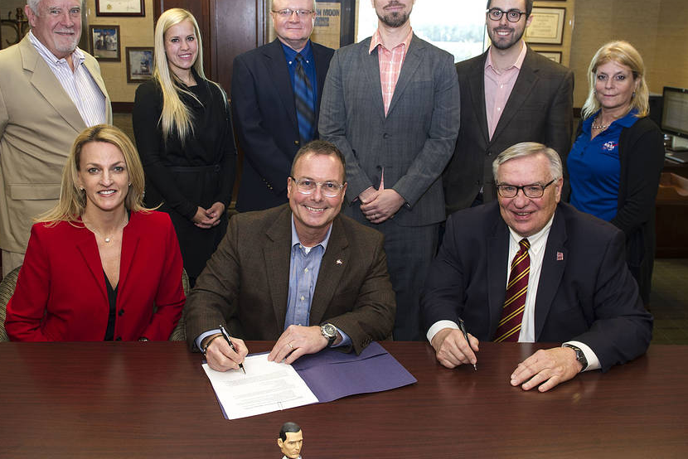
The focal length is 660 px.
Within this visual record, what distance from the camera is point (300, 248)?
2.29 meters

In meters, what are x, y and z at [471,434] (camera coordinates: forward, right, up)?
(1.54, 0.29, -0.47)

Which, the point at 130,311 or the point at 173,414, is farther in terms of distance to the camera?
the point at 130,311

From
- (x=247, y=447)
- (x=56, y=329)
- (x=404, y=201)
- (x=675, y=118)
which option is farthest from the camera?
(x=675, y=118)

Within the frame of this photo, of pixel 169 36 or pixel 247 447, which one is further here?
pixel 169 36

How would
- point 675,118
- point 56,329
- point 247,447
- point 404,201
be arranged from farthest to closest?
point 675,118 → point 404,201 → point 56,329 → point 247,447

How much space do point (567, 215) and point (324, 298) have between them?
854 mm

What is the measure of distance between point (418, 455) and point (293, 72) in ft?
7.58

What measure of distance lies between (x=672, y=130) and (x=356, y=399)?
5.79 metres

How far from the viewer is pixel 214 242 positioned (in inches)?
139

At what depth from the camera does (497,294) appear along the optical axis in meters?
2.24

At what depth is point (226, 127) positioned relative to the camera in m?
3.45

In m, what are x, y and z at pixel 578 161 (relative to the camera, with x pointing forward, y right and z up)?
(3.35, 1.17, 0.34)

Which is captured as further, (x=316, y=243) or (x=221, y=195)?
(x=221, y=195)

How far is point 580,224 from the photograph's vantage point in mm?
2209

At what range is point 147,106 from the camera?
126 inches

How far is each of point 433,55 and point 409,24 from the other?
0.73 feet

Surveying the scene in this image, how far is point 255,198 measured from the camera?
3.46m

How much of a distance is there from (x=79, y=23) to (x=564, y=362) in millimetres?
2319

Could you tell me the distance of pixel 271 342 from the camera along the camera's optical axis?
77.8 inches

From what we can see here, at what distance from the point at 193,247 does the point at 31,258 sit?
4.38 ft

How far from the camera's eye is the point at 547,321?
220 cm

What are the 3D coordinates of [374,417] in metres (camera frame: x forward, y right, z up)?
(1.59, 0.07, -0.45)
